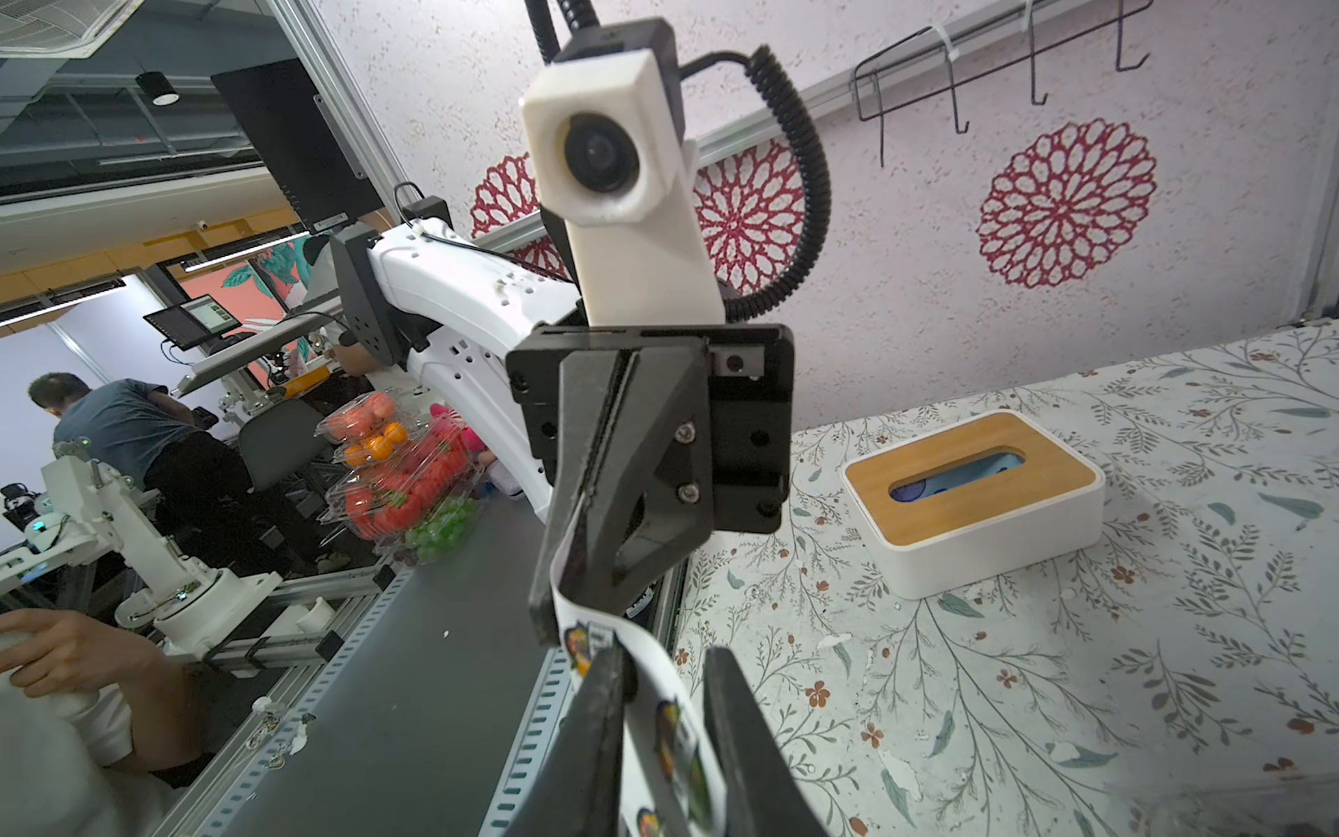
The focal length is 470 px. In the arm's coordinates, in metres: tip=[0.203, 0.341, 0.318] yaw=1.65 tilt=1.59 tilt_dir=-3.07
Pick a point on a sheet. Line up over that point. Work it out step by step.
Sheet: pixel (678, 732)
Spot straight below the gripper: (667, 677)
Error right in the picture ≈ 0.004 m
Error up in the picture ≈ -0.015 m
Picture right, in the arm's axes = (cos(yaw), sin(yaw)) = (cos(1.65), sin(1.65)) = (-0.079, 0.997)
Picture up, in the arm's axes = (-sin(yaw), cos(yaw)) = (-0.997, -0.079)
Move = error right × picture right + error up × picture up = 0.004 × (-0.079, 0.997) + (-0.015) × (-0.997, -0.079) = (0.015, 0.005) m
Goal = tip + move = (0.203, 0.341) + (0.015, 0.005) = (0.218, 0.346) m
Distance to move = √(0.015² + 0.005²) = 0.016 m
Lined up already (within 0.02 m)? 0.016 < 0.02, so yes
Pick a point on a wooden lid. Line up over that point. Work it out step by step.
Wooden lid: pixel (971, 492)
Spot straight below the gripper: (667, 677)
Error right in the picture ≈ 0.199 m
Error up in the picture ≈ 0.275 m
Picture right, in the arm's axes = (cos(yaw), sin(yaw)) = (cos(1.65), sin(1.65)) = (-0.079, 0.997)
Picture up, in the arm's axes = (-sin(yaw), cos(yaw)) = (-0.997, -0.079)
Move = error right × picture right + error up × picture up = 0.199 × (-0.079, 0.997) + 0.275 × (-0.997, -0.079) = (-0.290, 0.177) m
Goal = tip + move = (0.203, 0.341) + (-0.290, 0.177) = (-0.087, 0.518) m
Distance to move = √((-0.290)² + 0.177²) = 0.340 m
Lined up already (within 0.02 m)? 0.340 ≥ 0.02, so no
